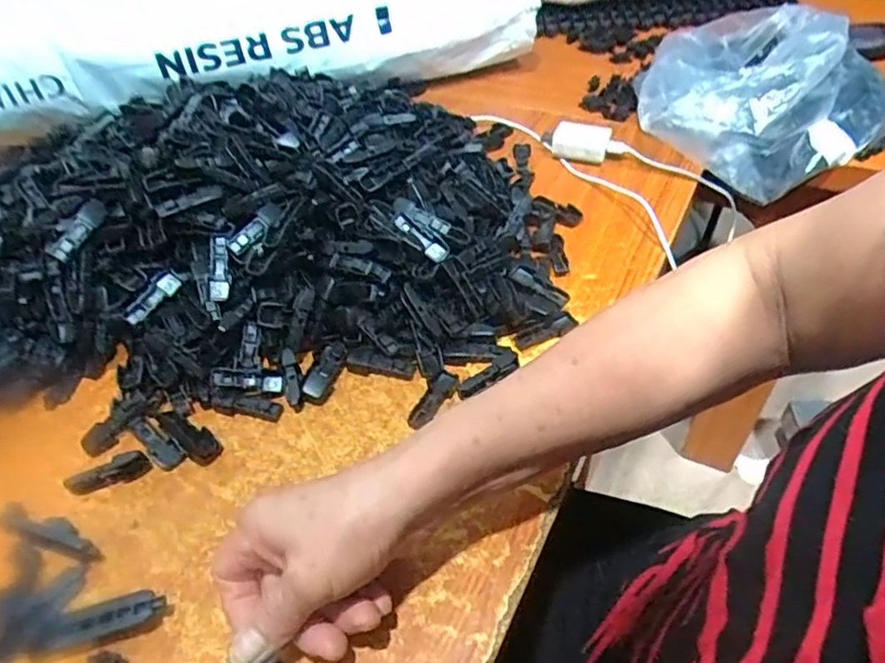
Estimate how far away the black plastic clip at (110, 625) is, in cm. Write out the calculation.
Opposite edges: (39, 643), (167, 604)
Physical size ~ 7.3 cm
Size in pixels = sqrt((167 - 39)**2 + (643 - 604)**2) = 134 px
Focal length ~ 620 px
Depth = focal length * physical size / size in pixels = 620 * 7.3 / 134 = 33.8 cm
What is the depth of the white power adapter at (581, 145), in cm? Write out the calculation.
Opposite edges: (551, 137), (608, 147)
Physical size ~ 5.8 cm
Size in pixels = sqrt((608 - 551)**2 + (147 - 137)**2) = 58 px
Depth = focal length * physical size / size in pixels = 620 * 5.8 / 58 = 62.0 cm
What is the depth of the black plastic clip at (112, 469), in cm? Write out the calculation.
Opposite edges: (63, 485), (149, 460)
Physical size ~ 5.8 cm
Size in pixels = sqrt((149 - 63)**2 + (485 - 460)**2) = 90 px
Depth = focal length * physical size / size in pixels = 620 * 5.8 / 90 = 40.0 cm
